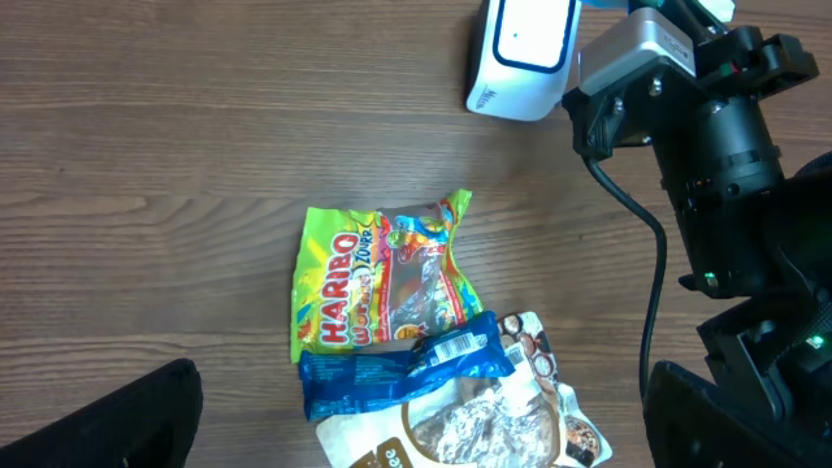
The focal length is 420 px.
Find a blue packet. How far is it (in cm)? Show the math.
Pixel: (403, 371)
Endpoints: (304, 389), (502, 346)
Size in pixels = sqrt((502 - 304)^2 + (389 - 346)^2) = 203 px
Real size ≈ 17.7 cm
Distance = focal length * real size / size in pixels = 420 * 17.7 / 203 = 36.6 cm
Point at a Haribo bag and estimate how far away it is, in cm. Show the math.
Pixel: (369, 293)
Endpoints: (292, 287), (457, 267)
Size in pixels = sqrt((457 - 292)^2 + (287 - 267)^2) = 166 px
Real size ≈ 15.1 cm
Distance = focal length * real size / size in pixels = 420 * 15.1 / 166 = 38.2 cm
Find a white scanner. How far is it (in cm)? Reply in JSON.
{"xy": [520, 52], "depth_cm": 39.3}
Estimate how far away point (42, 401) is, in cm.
34.5
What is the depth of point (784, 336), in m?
0.22
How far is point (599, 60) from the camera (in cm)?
21.5
